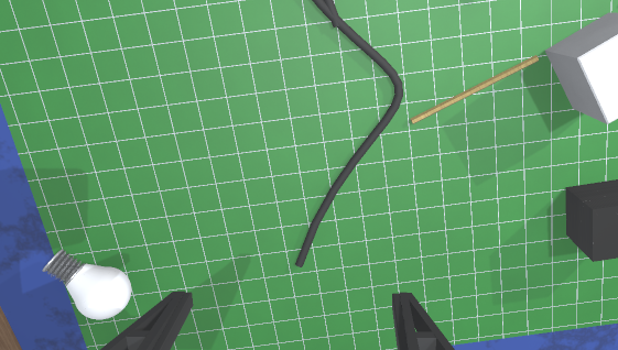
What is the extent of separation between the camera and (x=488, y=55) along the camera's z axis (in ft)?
0.908

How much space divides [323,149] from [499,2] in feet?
0.448

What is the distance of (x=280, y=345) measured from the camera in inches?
14.02

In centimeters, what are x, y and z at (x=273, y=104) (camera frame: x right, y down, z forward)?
(-2.1, -4.4, 29.5)

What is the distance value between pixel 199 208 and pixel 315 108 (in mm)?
100

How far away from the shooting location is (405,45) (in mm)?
278

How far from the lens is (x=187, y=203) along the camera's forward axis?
0.321 m

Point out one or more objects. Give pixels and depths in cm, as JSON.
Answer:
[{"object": "cube", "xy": [613, 65], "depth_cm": 23.4}, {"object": "bulb", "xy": [91, 285], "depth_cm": 31.4}]

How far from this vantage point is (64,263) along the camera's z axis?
0.319 meters

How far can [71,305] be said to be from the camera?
353mm

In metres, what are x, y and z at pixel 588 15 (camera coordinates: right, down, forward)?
(0.165, -0.094, 0.265)

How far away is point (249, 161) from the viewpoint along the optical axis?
30.9 centimetres

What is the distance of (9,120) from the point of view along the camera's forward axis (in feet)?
1.011
